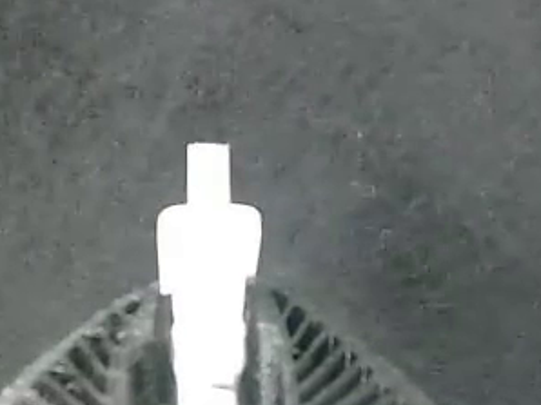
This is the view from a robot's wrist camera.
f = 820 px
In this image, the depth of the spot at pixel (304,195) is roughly 7 inches.
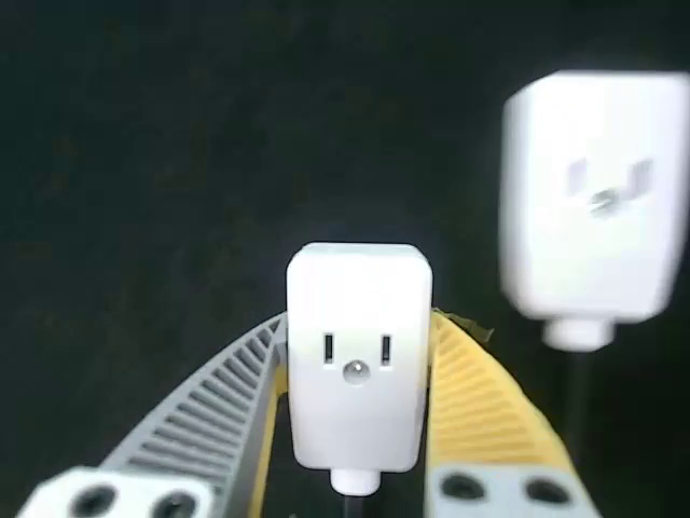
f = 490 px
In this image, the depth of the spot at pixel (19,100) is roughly 5 inches.
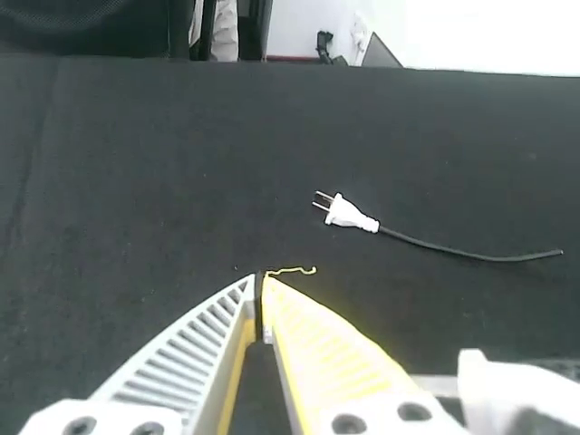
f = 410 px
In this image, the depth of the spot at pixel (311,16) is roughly 51 inches.
